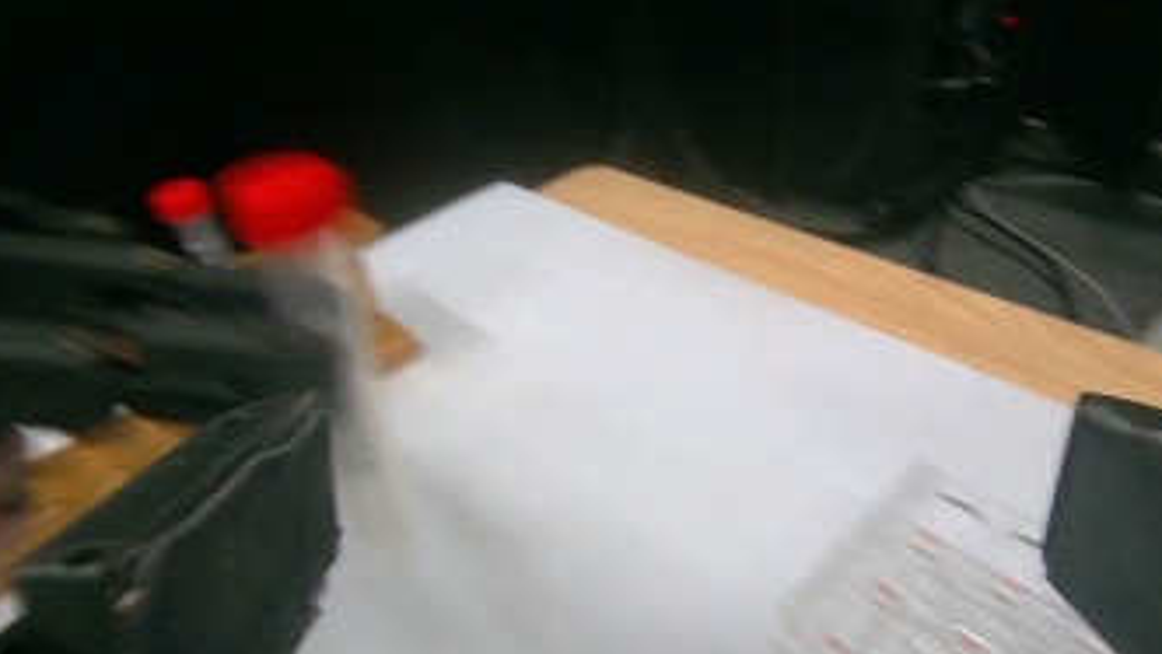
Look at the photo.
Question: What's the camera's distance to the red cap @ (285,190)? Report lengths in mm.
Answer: Somewhere near 142 millimeters.

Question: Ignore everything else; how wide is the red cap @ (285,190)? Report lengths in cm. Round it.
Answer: It measures about 2 centimeters.

